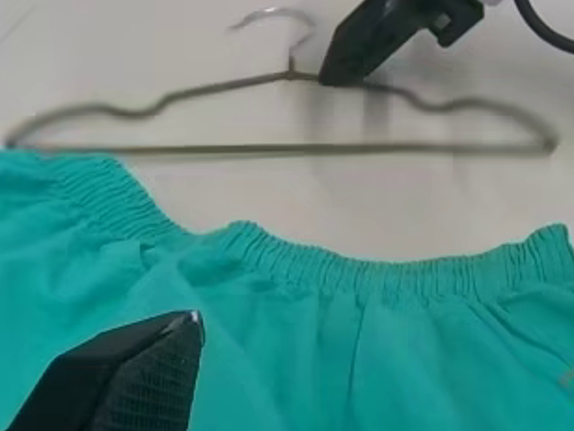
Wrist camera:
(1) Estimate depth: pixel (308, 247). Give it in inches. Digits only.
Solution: 12.0
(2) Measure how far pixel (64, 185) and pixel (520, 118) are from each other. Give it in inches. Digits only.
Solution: 9.2
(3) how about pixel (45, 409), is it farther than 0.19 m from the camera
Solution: No
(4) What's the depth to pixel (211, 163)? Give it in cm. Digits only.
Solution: 38.6
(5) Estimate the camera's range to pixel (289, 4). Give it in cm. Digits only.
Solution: 52.3
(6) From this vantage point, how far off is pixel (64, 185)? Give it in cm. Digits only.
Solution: 31.6
